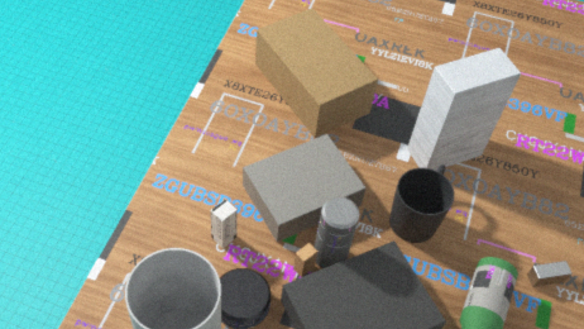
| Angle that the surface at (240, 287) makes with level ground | 0 degrees |
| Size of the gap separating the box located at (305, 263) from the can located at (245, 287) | 55 mm |
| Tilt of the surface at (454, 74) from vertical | 90 degrees |
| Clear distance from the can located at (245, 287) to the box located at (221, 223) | 54 mm |
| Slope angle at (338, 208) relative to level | 0 degrees |
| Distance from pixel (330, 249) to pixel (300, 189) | 123 mm |
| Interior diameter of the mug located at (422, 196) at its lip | 83 mm |
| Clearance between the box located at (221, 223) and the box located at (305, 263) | 103 mm |
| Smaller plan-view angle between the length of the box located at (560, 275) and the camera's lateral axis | 12 degrees |
